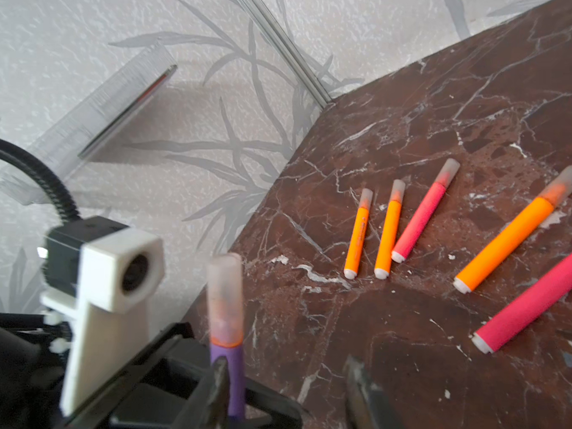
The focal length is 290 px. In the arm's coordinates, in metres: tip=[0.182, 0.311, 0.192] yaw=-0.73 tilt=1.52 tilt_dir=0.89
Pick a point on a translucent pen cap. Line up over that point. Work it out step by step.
Translucent pen cap: pixel (225, 297)
Going straight down, the gripper lands: below the picture
Offset right in the picture ≈ -0.020 m
Offset up in the picture ≈ 0.033 m
Picture right, in the arm's axes = (cos(yaw), sin(yaw)) = (cos(-0.73), sin(-0.73)) = (0.745, -0.667)
Picture up, in the arm's axes = (-sin(yaw), cos(yaw)) = (0.667, 0.745)
Move = offset right × picture right + offset up × picture up = -0.020 × (0.745, -0.667) + 0.033 × (0.667, 0.745) = (0.007, 0.038) m
New position = tip + move = (0.182, 0.311) + (0.007, 0.038) = (0.189, 0.349) m
Distance to move = √(0.007² + 0.038²) = 0.039 m
Lined up already (within 0.02 m)? 0.039 ≥ 0.02, so no
